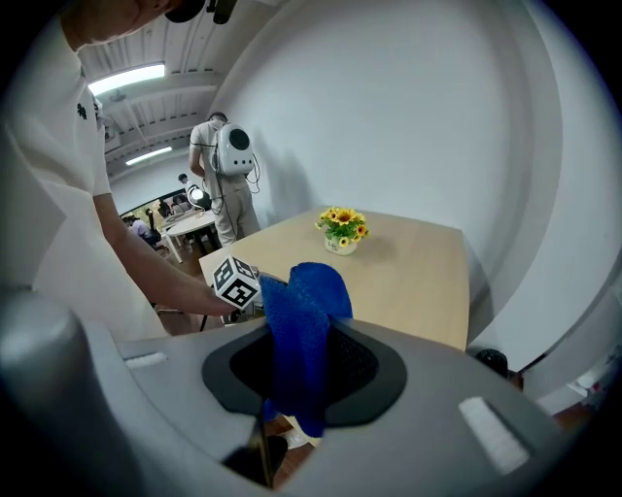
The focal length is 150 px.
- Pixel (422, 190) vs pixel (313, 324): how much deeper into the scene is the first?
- It's 22.2 inches deeper.
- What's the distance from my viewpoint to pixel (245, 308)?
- That's 11.5 inches.
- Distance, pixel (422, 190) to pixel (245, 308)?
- I'd say 36.6 inches.
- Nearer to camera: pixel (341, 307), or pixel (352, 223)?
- Pixel (341, 307), I think.
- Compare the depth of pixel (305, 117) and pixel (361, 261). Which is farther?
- Pixel (305, 117) is more distant.
